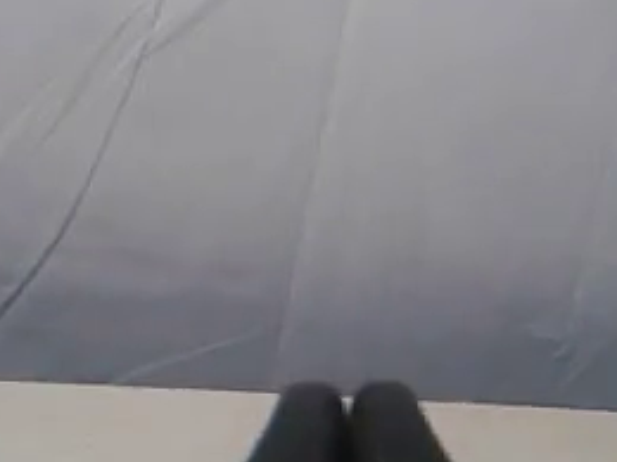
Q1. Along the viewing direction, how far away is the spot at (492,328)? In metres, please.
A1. 0.926 metres.

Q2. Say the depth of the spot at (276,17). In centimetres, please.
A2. 77.3 centimetres.

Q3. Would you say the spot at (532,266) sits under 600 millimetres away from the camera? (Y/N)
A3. N.

